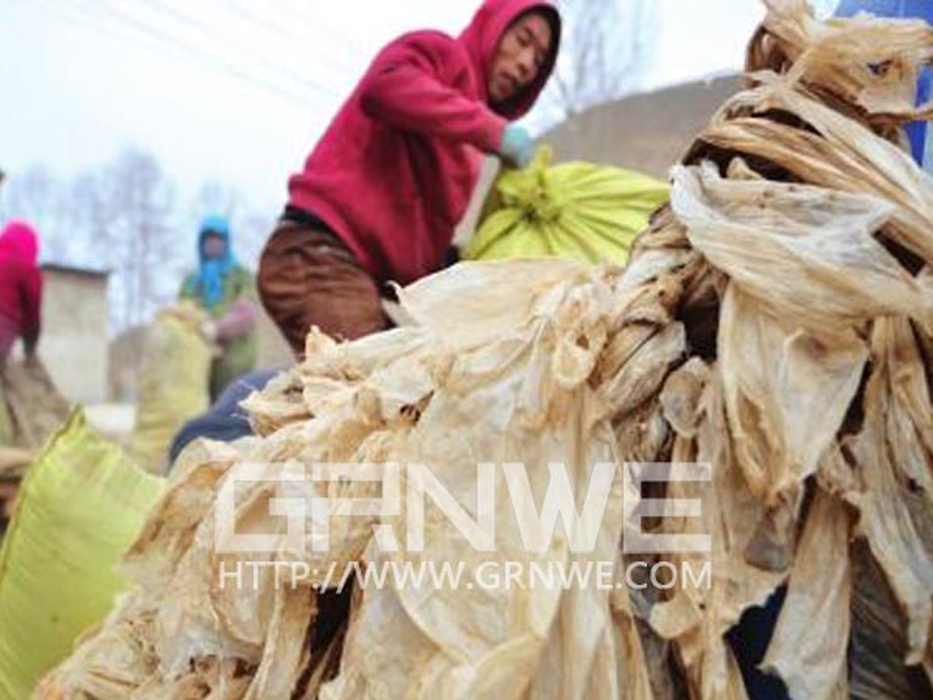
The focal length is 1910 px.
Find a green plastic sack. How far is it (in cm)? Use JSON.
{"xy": [565, 212], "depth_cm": 454.5}
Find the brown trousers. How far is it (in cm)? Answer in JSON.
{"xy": [316, 287], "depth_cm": 460.5}
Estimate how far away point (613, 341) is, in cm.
279.1
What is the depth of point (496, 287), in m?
2.91
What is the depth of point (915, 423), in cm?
268.6
